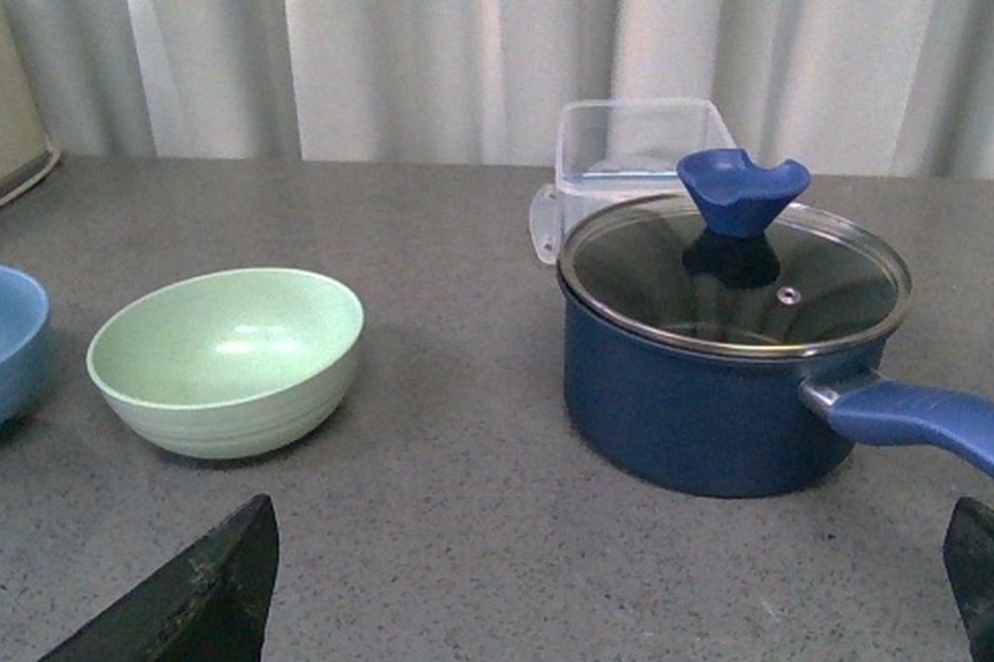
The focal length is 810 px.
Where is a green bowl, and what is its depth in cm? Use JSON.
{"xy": [225, 365], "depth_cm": 45.7}
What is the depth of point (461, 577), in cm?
34.2
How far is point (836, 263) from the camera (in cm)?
39.2
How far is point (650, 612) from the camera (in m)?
0.33
